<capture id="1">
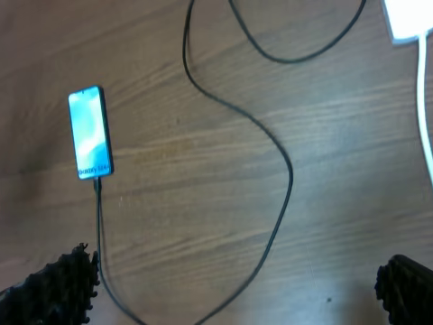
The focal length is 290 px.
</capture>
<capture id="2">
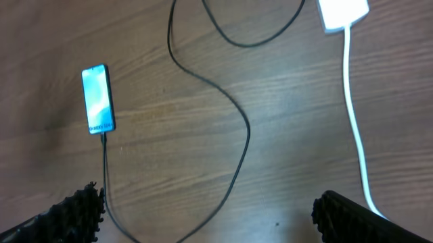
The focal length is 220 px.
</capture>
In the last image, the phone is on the left.
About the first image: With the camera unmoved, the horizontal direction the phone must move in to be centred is right.
